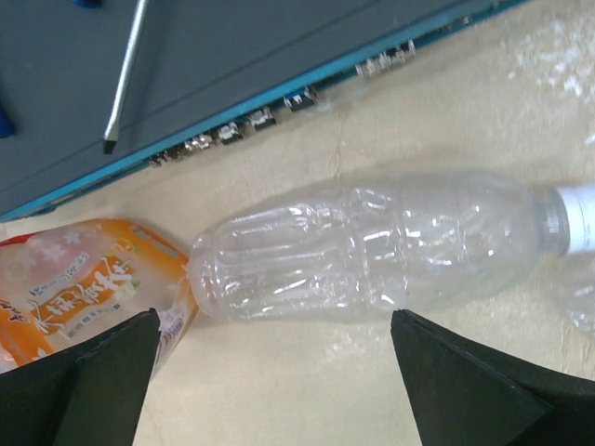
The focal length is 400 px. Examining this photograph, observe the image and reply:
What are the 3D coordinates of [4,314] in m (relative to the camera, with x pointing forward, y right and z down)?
(0.179, -0.135, 0.042)

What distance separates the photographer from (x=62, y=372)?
8.2cm

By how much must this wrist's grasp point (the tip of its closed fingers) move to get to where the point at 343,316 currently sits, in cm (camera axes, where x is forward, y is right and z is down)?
(7.8, 3.4, 1.4)

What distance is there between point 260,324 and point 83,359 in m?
0.201

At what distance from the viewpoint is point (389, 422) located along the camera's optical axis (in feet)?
0.881

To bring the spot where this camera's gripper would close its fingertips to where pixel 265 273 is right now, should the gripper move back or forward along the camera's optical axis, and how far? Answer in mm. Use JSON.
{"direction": "forward", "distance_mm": 73}

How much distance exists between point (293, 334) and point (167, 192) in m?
0.134

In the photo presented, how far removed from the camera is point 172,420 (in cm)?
33.3

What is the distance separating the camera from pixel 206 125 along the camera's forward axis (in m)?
0.219

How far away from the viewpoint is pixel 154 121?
229 millimetres

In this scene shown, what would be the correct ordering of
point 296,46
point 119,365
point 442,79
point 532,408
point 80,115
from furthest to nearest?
point 80,115
point 442,79
point 296,46
point 119,365
point 532,408

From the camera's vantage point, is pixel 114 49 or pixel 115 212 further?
pixel 115 212

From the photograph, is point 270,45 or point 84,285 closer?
point 270,45

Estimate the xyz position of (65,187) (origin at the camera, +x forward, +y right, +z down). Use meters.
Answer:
(0.260, -0.154, -0.024)

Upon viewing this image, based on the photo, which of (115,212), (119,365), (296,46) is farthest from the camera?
(115,212)

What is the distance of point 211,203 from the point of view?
27.9 centimetres

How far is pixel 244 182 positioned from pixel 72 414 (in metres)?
0.197

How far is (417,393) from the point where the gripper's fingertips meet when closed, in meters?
0.052

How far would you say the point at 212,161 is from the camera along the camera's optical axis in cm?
27.1

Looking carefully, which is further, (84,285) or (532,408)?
(84,285)

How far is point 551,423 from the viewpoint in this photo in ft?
0.212

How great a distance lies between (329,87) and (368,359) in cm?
17.2

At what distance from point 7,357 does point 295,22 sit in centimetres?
19.7

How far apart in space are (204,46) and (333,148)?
0.091m

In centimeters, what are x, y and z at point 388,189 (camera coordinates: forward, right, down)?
(20.5, 4.5, -1.7)

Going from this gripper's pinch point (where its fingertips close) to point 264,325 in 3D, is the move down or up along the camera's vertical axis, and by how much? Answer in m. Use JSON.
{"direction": "down", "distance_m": 0.035}

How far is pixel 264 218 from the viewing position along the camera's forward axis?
0.724 ft
